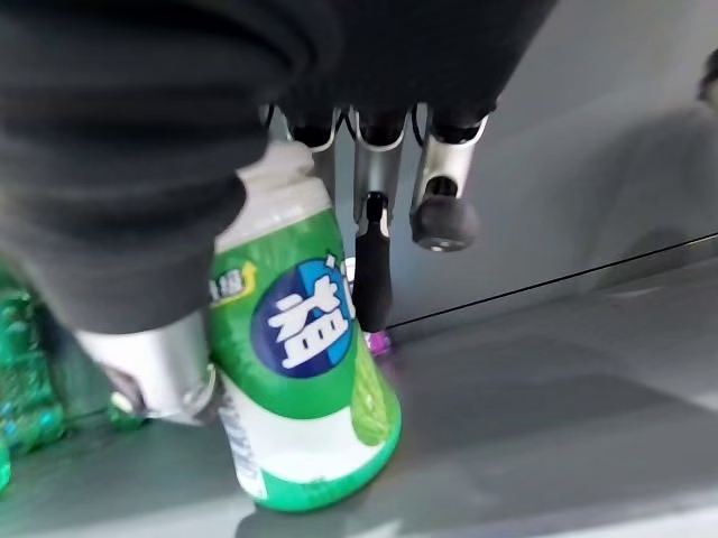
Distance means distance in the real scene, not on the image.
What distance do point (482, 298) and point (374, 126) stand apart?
26.0 centimetres

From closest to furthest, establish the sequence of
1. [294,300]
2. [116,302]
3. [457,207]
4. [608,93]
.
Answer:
[116,302], [294,300], [457,207], [608,93]

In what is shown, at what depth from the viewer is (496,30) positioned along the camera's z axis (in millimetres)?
63

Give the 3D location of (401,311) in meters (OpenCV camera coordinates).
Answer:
(0.060, 0.026, 0.360)

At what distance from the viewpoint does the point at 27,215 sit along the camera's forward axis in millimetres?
49

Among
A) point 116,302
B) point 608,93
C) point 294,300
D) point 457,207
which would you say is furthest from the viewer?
point 608,93

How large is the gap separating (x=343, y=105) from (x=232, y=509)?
119mm

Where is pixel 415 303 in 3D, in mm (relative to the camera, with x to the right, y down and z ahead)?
(74, 17, 357)

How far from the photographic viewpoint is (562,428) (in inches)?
3.97

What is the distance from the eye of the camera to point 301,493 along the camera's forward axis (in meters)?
0.09

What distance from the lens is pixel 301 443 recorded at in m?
0.09

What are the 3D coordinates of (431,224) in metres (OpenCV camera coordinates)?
(0.029, -0.020, 0.115)

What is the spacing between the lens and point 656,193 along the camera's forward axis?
307 millimetres

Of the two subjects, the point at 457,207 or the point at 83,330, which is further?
the point at 457,207

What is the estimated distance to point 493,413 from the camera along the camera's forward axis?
0.12m

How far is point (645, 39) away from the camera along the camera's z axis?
0.29m

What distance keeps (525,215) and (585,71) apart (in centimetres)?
12.8

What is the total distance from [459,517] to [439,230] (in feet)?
0.25

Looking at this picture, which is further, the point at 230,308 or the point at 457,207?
the point at 457,207

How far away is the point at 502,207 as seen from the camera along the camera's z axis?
33.2cm

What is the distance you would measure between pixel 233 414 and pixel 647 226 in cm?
37.9

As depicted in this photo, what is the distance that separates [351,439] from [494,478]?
36 millimetres

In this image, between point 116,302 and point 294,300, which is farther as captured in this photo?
point 294,300
